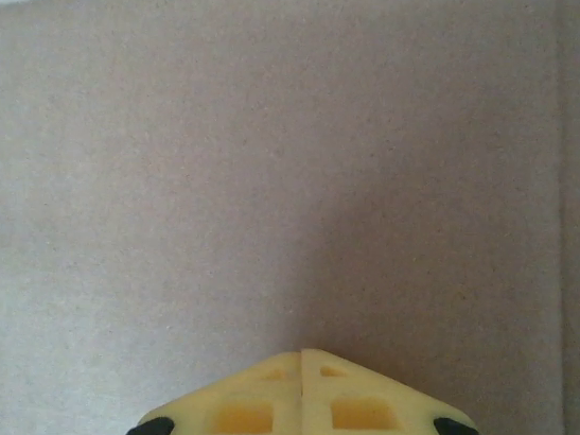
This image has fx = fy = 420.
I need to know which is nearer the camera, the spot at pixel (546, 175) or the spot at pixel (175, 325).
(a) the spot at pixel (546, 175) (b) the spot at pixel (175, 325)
(a)
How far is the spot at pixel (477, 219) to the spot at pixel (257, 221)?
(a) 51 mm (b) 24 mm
(a)
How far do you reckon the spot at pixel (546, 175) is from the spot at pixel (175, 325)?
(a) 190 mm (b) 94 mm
(b)
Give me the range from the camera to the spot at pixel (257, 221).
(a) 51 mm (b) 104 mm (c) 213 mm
(b)
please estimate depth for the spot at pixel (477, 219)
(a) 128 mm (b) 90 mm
(b)
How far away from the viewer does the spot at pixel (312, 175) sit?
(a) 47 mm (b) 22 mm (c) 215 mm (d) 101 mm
(d)
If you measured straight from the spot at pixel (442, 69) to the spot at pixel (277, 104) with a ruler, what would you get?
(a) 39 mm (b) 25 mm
(a)
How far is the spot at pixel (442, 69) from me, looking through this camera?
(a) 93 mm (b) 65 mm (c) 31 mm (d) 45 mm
(a)
